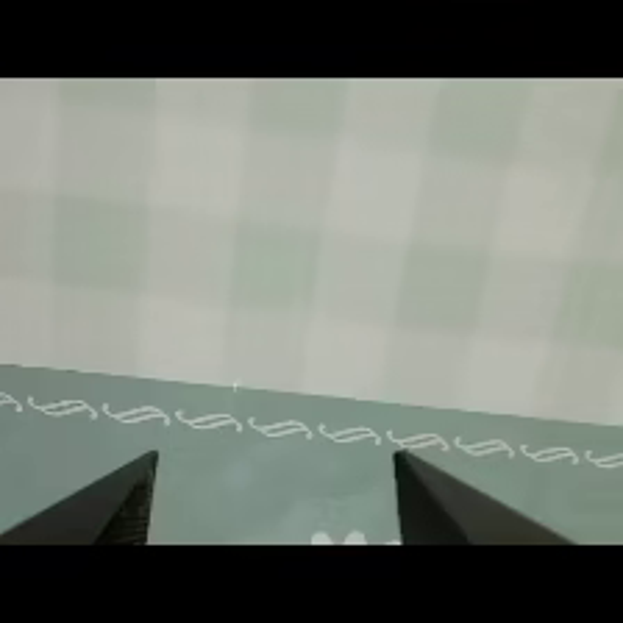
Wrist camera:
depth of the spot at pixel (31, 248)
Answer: 29.1 cm
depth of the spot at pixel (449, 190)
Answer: 29.5 cm
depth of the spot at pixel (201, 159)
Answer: 28.4 cm
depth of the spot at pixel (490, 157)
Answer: 29.2 cm
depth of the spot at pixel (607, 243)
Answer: 30.8 cm
